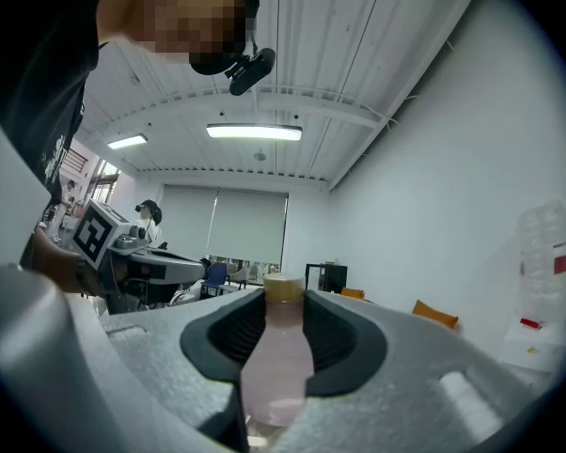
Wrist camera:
Would you say the point at (204, 210) is behind the strip light at pixel (256, 131), depth-wise, from the camera's view?
yes
The point at (319, 263) is less than 7 m from camera, true?
yes
which is nearer, the point at (270, 218) or the point at (367, 133)
point at (367, 133)
Depth estimate for the point at (315, 193), please. Use m. Roughly is fine.
3.4
Can you tell if the point at (252, 250) is closer to the camera than the point at (377, 190)?
no
Calculate the distance from the strip light at pixel (256, 131) to the point at (319, 263). Use m. Roughly is fine.
2.8
